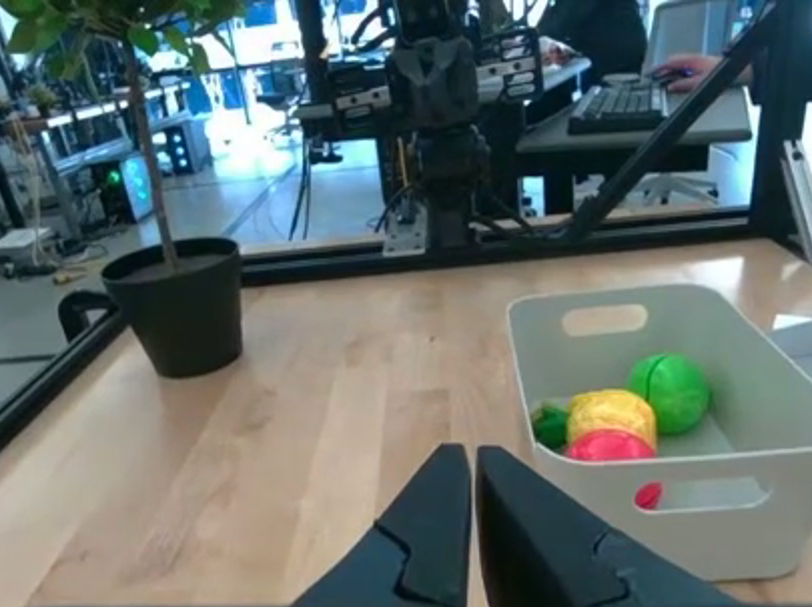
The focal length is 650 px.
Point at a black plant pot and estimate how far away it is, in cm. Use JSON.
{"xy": [181, 307], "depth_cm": 53.4}
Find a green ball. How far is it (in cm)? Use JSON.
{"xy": [666, 379], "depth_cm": 39.8}
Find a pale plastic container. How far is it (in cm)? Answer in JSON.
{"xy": [742, 473], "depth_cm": 27.1}
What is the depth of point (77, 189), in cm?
480.7
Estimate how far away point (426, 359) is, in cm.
56.2
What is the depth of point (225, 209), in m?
4.49
